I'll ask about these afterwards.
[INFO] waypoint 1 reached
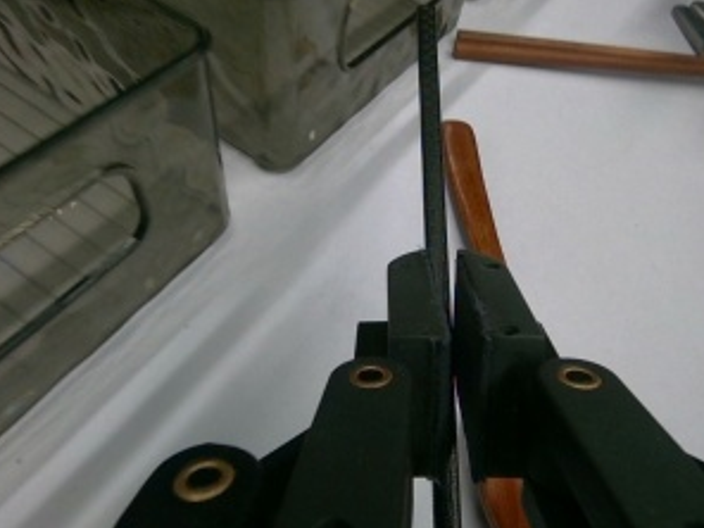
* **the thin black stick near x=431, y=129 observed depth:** 12.1 cm.
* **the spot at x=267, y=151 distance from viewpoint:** 20.1 cm.
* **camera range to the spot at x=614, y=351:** 18.3 cm.
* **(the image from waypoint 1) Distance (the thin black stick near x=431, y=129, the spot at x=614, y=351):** 11.9 cm.
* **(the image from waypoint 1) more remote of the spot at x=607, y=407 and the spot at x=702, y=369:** The spot at x=702, y=369.
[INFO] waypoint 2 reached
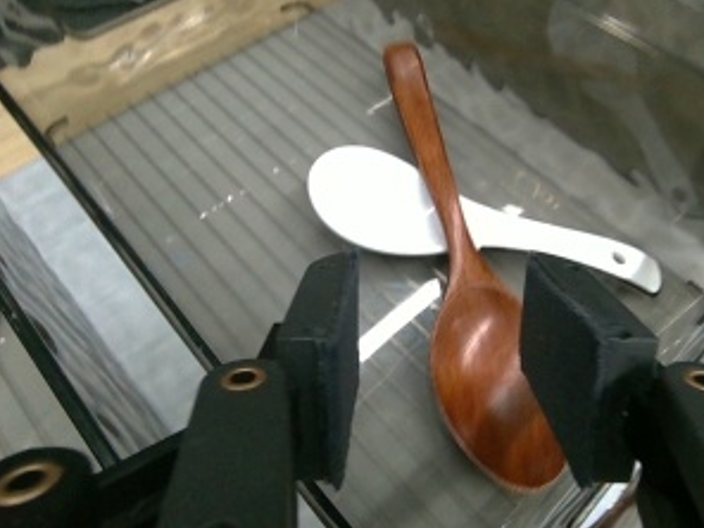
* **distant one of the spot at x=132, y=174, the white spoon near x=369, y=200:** The spot at x=132, y=174.
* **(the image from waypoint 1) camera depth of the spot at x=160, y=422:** 15.8 cm.
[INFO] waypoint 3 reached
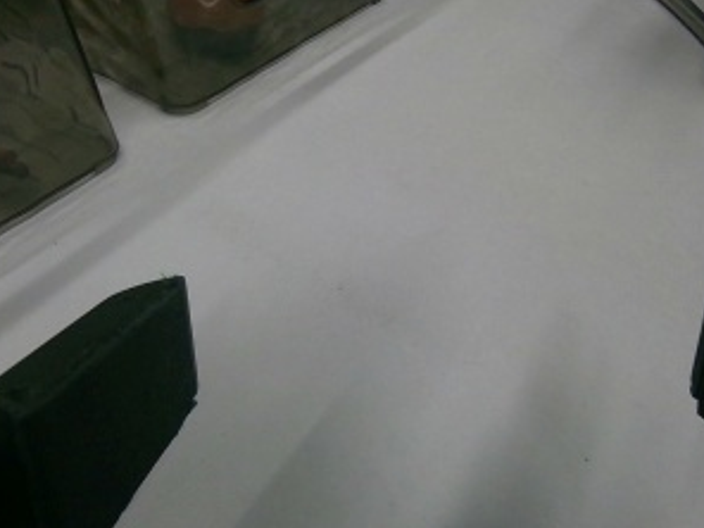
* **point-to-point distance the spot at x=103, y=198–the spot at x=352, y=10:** 16.0 cm.
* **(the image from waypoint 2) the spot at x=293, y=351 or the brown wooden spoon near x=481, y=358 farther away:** The brown wooden spoon near x=481, y=358.
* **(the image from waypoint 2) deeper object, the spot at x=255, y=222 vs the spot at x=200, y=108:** The spot at x=200, y=108.
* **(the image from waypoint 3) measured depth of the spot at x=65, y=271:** 16.0 cm.
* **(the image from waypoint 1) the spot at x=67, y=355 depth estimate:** 15.5 cm.
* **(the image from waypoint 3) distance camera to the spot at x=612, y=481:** 12.1 cm.
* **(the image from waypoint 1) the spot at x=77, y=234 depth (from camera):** 18.6 cm.
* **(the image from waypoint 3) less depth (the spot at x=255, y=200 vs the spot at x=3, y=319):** The spot at x=3, y=319.
